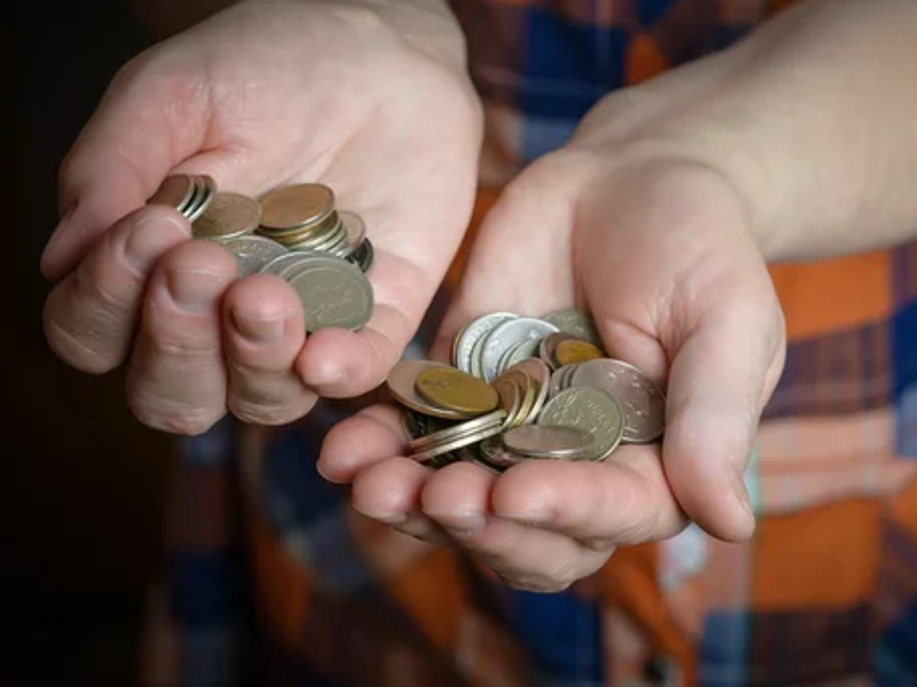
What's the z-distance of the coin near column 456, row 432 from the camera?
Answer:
455 millimeters
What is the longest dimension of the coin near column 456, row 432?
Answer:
24 millimeters
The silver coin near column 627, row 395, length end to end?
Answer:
26 millimeters
